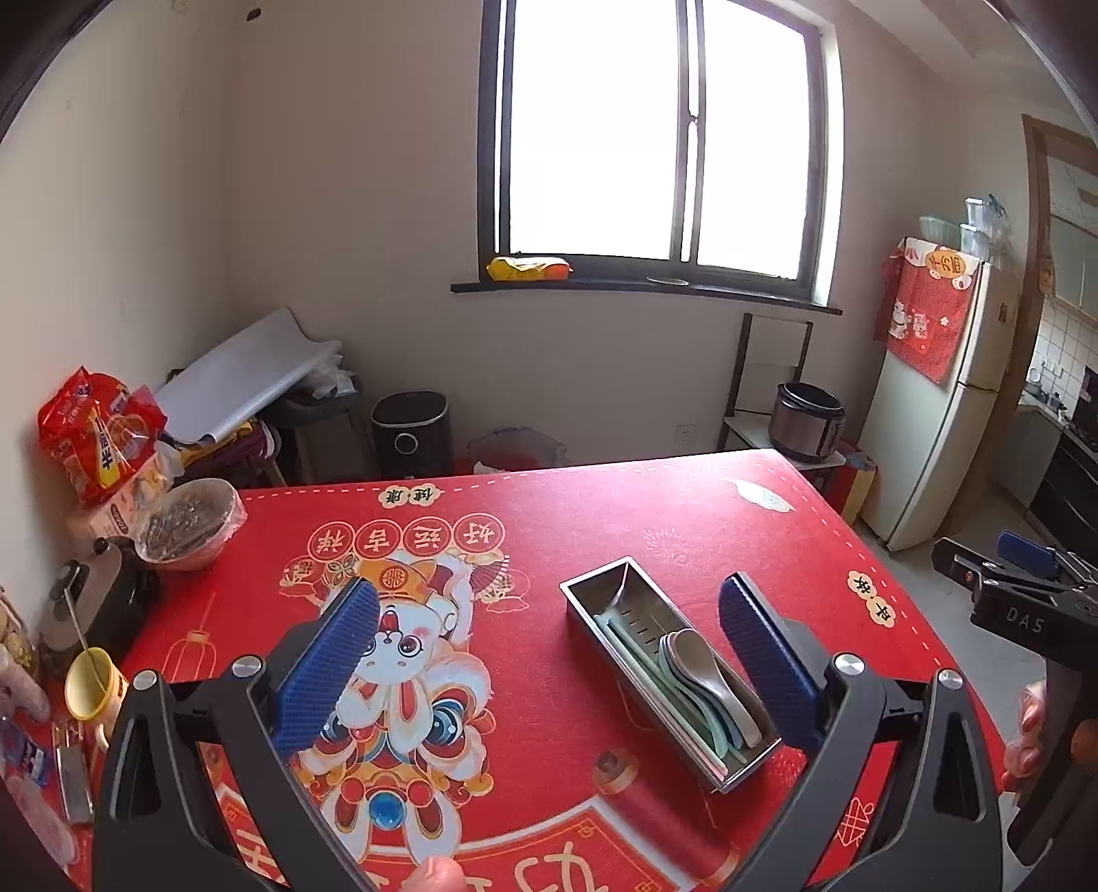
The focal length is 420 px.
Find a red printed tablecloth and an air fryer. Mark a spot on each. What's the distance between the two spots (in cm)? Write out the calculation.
Red printed tablecloth: pixel (535, 542), depth ≈ 56.3 cm
Air fryer: pixel (411, 432), depth ≈ 112.9 cm
Offset in the image plane ≈ 40.1 cm
Depth offset = 112.9 - 56.3 = 56.6 cm
Straight-line distance = √(offset in the image plane² + depth offset²) = √(40.1² + 56.6²) = 69.4 cm
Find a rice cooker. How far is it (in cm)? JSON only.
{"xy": [804, 420], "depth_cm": 121.2}
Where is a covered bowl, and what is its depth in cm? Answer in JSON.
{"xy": [189, 525], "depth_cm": 44.5}
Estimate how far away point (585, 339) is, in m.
1.33
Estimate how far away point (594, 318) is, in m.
1.30
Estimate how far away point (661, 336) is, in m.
1.37
